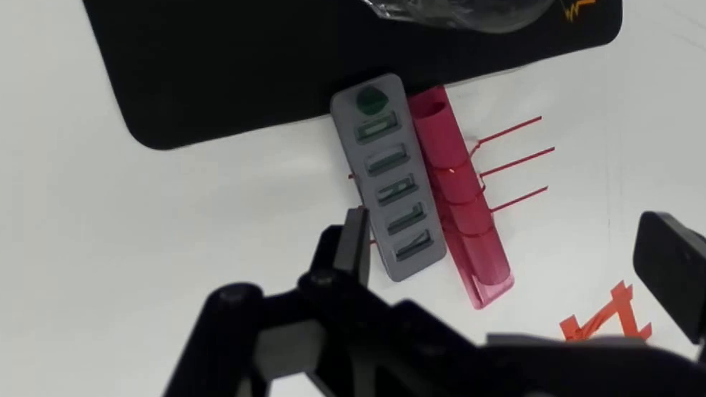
Considering only width, is the grey slotted case at (389, 177) too wide to pass between fingers opened to 8.5 cm? Answer yes or no.
=> no
camera frame: the location of the pink roll at (458, 197) relative to the grey slotted case at (389, 177), as left/right, up/down, forward/back distances? (in cm) Count left and up and forward as positive.
=> (-4.9, -1.4, 1.3)
